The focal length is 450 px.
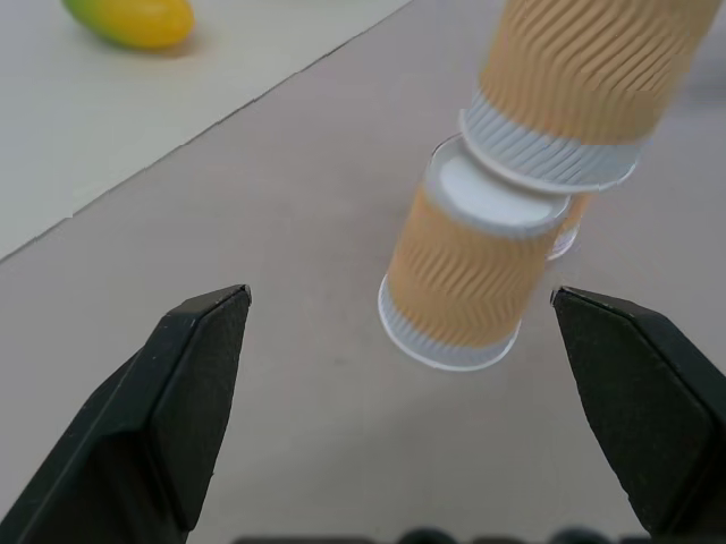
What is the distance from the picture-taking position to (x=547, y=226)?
6.00 inches

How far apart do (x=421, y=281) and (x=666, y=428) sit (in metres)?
0.119

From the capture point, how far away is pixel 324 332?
215 mm

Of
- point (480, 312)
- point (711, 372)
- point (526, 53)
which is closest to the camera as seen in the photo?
point (711, 372)

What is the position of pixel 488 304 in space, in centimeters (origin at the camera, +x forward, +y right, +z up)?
(17.6, 4.9, -1.2)

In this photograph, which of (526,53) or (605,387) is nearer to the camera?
(605,387)

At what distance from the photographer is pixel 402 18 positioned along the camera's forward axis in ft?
1.449

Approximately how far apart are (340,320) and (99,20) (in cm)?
32.2

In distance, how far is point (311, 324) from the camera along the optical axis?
217 mm

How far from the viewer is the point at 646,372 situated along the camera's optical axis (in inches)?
2.75

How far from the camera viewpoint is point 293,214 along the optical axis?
0.261m

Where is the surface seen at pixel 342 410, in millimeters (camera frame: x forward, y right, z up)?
(192, -9, -59)

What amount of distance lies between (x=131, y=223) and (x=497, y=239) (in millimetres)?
203

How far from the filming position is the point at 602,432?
0.082 metres

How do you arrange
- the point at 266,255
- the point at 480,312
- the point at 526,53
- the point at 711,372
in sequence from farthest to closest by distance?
the point at 266,255 > the point at 480,312 > the point at 526,53 > the point at 711,372

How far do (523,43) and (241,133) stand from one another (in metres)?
0.222

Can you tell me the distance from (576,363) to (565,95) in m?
0.084

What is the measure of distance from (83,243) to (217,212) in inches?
2.86

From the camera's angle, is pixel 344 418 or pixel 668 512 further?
pixel 344 418

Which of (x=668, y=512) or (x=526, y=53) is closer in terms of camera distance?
(x=668, y=512)

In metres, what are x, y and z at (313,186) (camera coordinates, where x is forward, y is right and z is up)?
(0.277, -0.030, 0.053)

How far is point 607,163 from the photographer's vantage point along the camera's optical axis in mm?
147

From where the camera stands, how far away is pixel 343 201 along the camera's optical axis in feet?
0.887
